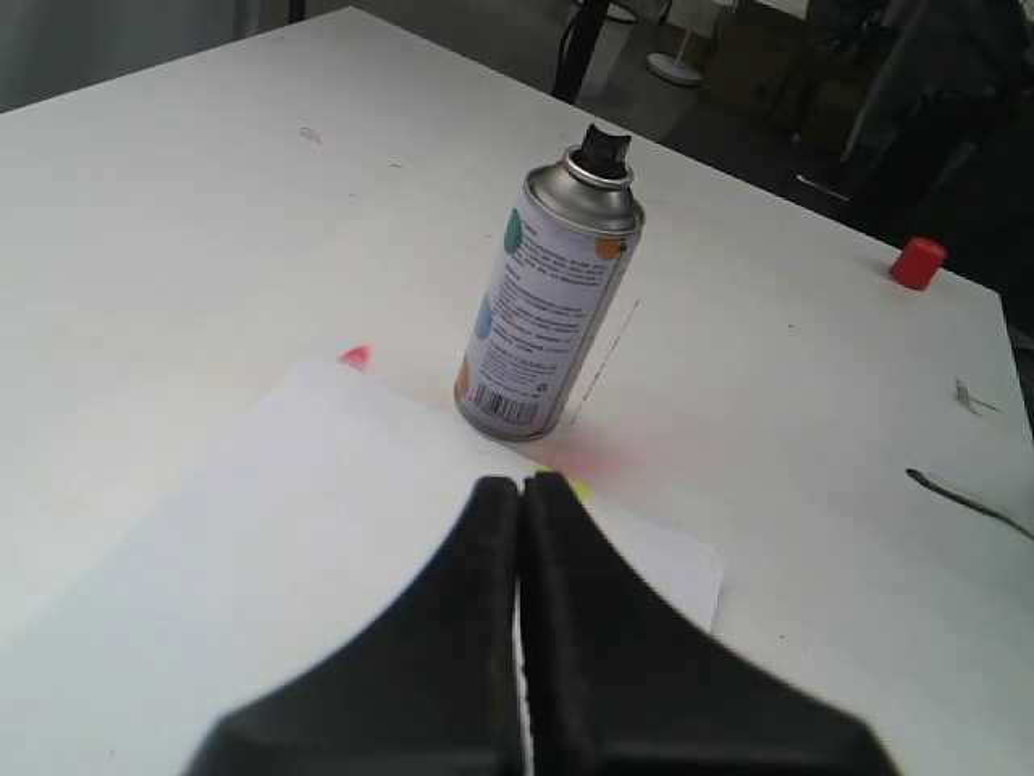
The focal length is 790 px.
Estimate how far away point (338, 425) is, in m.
0.396
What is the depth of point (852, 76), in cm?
316.6
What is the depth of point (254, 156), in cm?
59.1
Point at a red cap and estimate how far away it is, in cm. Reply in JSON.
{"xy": [921, 259], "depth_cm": 69.7}
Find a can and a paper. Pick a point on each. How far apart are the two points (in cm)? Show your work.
Can: pixel (575, 219), depth ≈ 35.0 cm
Paper: pixel (285, 545), depth ≈ 33.6 cm
Gap across the image ≈ 18.7 cm
Depth gap = 35.0 - 33.6 = 1.4 cm
Distance = sqrt(gap across the image^2 + depth gap^2) = sqrt(18.7^2 + 1.4^2) = 18.8 cm
